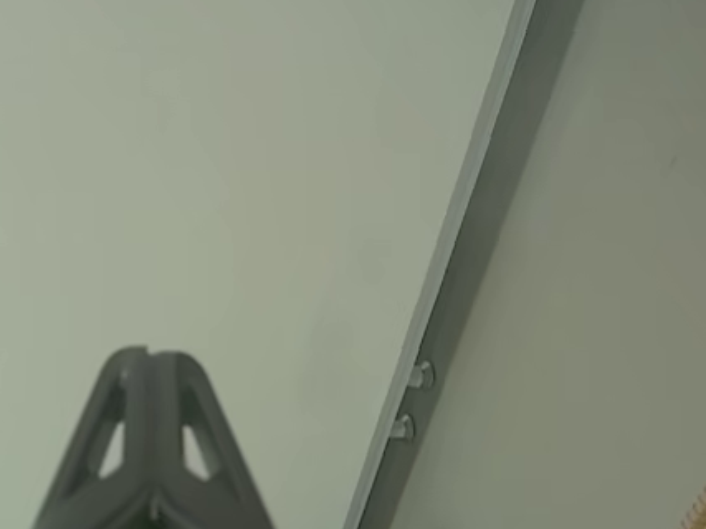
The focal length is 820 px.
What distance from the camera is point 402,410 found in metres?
1.12

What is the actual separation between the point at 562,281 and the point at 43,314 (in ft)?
1.68

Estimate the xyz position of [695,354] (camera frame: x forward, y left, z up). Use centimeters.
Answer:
(70.4, -25.1, -7.0)

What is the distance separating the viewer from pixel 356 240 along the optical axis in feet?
2.89

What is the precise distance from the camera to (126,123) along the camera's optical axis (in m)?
0.74

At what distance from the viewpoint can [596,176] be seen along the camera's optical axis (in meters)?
0.81

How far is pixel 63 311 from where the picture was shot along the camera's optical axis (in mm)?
810

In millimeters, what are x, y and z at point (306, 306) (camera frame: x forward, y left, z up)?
(905, 51, -46)

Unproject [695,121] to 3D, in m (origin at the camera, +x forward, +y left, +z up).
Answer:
(0.714, -0.251, 0.108)

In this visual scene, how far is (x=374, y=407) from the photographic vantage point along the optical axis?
39.70 inches

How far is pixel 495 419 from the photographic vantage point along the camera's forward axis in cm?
93.5

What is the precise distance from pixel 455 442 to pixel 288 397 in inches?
7.95

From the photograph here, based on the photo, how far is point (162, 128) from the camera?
0.75 meters

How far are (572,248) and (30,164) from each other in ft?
1.68

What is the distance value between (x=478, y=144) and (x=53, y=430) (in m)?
0.55

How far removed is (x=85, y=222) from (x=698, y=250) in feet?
1.70

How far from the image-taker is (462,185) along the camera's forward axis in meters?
0.89
